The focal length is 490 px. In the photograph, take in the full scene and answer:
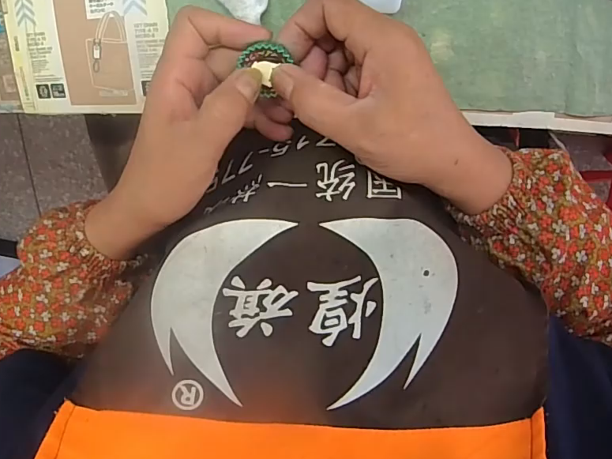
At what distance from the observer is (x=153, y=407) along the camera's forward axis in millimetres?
217

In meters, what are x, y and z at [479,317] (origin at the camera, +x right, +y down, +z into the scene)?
(0.088, 0.045, 0.231)

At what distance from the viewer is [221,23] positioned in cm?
25.7

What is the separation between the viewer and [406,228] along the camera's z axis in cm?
26.4

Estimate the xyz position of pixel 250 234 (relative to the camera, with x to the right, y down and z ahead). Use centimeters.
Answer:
(-3.1, 0.3, 27.5)

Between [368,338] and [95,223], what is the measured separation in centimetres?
18.1

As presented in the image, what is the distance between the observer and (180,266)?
0.859 ft

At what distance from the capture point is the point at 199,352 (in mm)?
228

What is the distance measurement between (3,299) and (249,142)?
22.2cm

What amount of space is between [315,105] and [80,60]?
0.202 meters

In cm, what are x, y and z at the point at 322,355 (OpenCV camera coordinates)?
(1.0, 6.2, 23.6)

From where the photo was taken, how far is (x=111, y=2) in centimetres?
29.8

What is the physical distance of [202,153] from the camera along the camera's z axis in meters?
0.250

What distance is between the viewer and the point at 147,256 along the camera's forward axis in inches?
12.87

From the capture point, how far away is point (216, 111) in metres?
0.240
